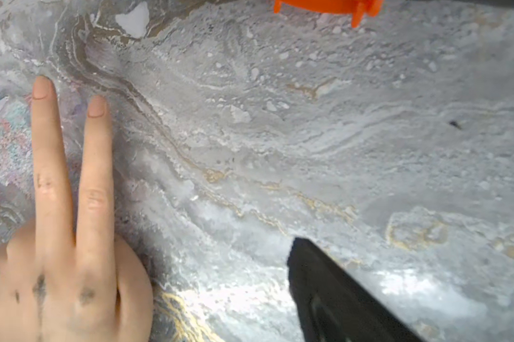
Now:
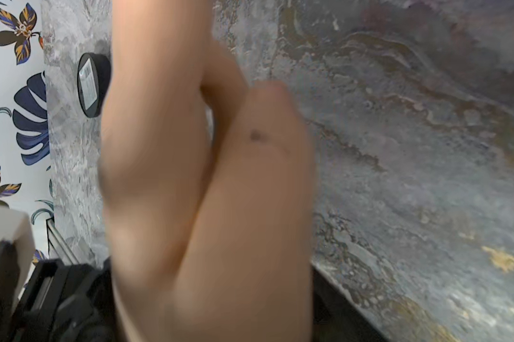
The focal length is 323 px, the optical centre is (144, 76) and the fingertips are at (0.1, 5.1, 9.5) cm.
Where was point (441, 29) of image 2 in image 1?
[22, 198]
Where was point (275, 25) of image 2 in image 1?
out of view
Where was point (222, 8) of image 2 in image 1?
out of view
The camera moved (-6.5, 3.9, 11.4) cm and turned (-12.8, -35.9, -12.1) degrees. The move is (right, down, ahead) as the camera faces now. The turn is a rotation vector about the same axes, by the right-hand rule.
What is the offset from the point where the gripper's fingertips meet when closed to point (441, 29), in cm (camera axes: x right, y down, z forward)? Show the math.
Match in image 1: (22, 198)
Lens distortion: small
Without the rotation = (22, 198) rotated by (12.8, 35.9, 12.1) degrees = (218, 111)
Disparity in x = 218 - 441 = -223 px
Pixels from centre = 218 - 144 = 74 px
Depth = (focal length × move right - pixels from centre × move ahead) / disparity = (323 × (-6.5) - 74 × 11.4) / (-223) = (-2099.5 - 843.6) / (-223) = -2943.1 / (-223) = 13.2 cm
Right of the camera = (x - centre x) × depth / focal length = (441 - 144) × 13.2 / 323 = 12.1 cm
Down from the camera = (y - centre y) × depth / focal length = (29 - 76) × 13.2 / 323 = -1.9 cm
From the fingertips = (right, down, depth) - fingertips = (12.1, -1.9, 13.2) - (0.1, 5.1, 9.5) = (12.0, -7.0, 3.7) cm
Between the fingers? no
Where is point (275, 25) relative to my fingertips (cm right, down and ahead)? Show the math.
Match in image 1: out of view, so can't triangulate
Estimated depth ≈ 20.1 cm
Right of the camera ≈ 8.2 cm
Down from the camera ≈ -3.0 cm
From the fingertips = (right, down, depth) - fingertips = (8.2, -3.0, 20.1) - (0.1, 5.1, 9.5) = (8.1, -8.1, 10.6) cm
Between the fingers? no
